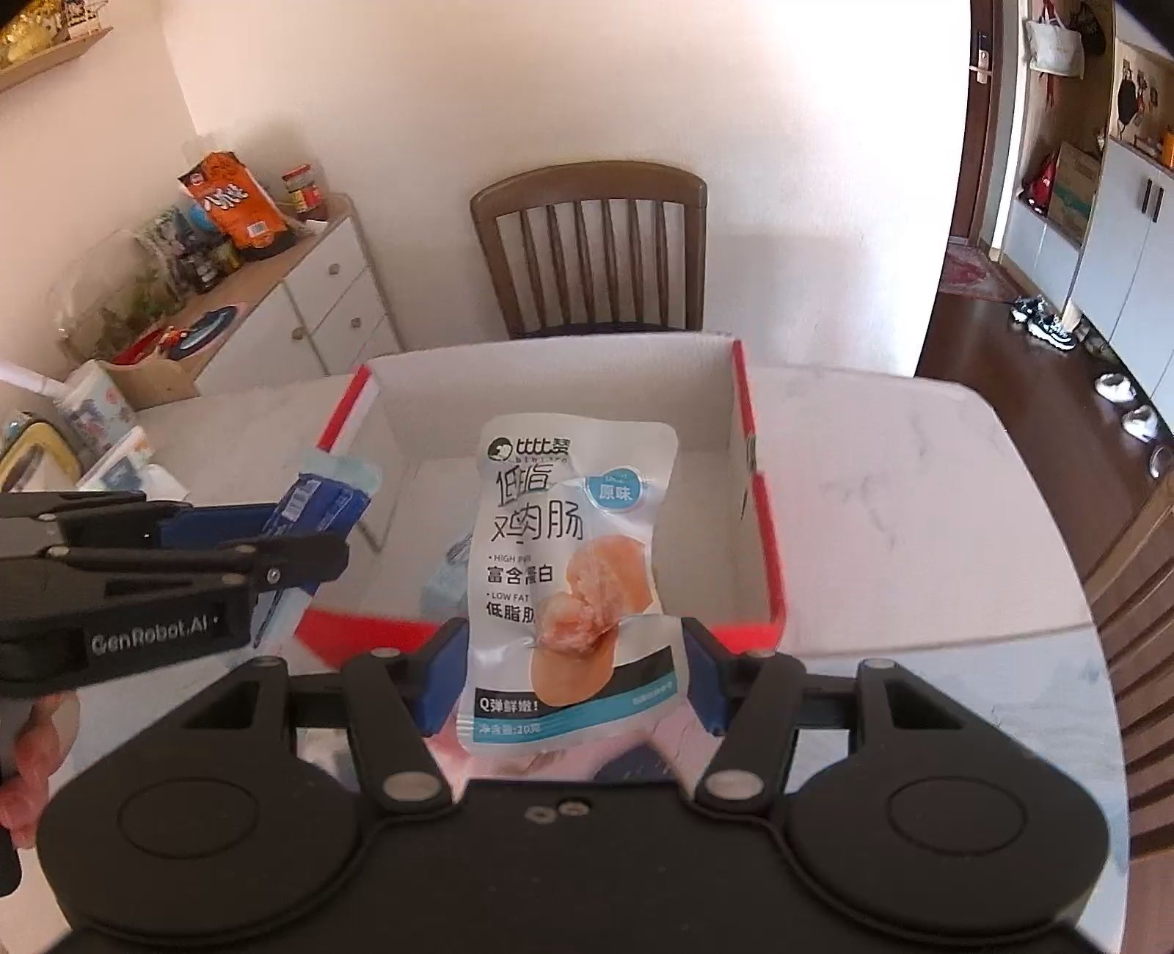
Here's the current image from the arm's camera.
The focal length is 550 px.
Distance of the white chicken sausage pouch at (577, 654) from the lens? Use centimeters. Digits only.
14.2
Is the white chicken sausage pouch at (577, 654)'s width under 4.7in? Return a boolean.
True
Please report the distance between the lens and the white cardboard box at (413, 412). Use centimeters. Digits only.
42.9
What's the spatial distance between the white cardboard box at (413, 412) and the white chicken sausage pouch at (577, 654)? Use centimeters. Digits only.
33.7
